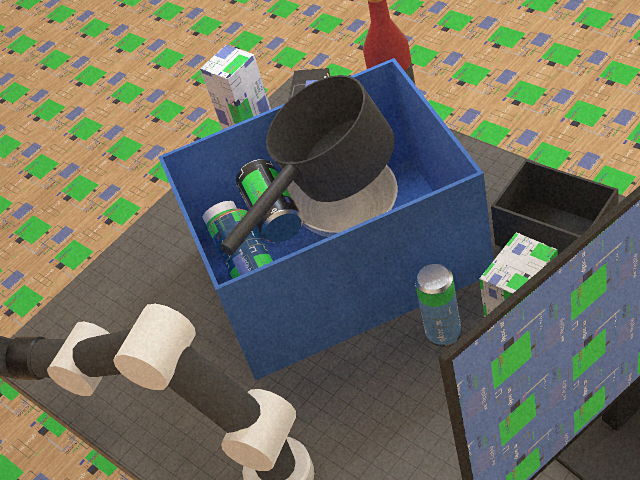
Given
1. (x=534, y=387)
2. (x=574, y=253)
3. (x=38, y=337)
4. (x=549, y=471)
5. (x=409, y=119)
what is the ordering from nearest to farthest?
1. (x=574, y=253)
2. (x=534, y=387)
3. (x=549, y=471)
4. (x=38, y=337)
5. (x=409, y=119)

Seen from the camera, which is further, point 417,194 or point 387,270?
point 417,194

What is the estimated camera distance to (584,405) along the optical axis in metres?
1.207

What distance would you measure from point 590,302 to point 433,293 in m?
0.361

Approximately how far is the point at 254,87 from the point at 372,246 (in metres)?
0.466

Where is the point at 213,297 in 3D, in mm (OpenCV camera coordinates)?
(-172, 93, 1658)

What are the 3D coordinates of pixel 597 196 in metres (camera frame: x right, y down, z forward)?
(0.420, -0.066, 1.555)

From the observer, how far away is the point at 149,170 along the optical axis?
314.1 cm

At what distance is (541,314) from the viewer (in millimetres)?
1013

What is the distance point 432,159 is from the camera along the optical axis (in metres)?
1.628

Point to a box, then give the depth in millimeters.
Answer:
(235, 86), 1722 millimeters

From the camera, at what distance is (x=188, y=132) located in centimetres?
322.2

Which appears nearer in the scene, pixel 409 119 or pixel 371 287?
pixel 371 287

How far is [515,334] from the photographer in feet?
3.275

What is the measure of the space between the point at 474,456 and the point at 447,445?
323 mm

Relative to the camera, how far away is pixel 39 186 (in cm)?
319.3

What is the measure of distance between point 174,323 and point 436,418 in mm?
416

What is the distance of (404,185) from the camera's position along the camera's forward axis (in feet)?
5.688
